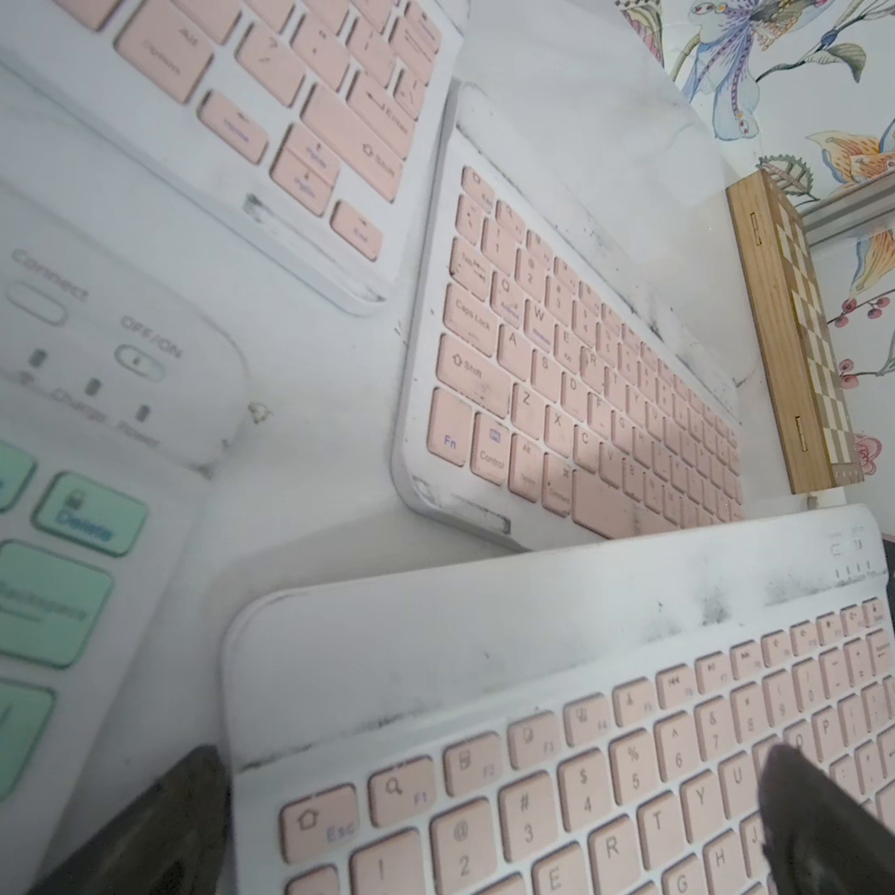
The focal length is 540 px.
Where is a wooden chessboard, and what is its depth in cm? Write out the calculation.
Location: (771, 240)
Endpoints: (756, 172), (828, 487)
Size in pixels = √((828 − 756)² + (487 − 172)²) = 323 px
Actual size ≈ 23.7 cm
Distance = focal length × actual size / size in pixels = 540 × 23.7 / 323 = 39.6 cm
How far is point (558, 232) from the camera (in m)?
0.209
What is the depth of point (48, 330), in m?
0.088
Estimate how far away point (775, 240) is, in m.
0.420
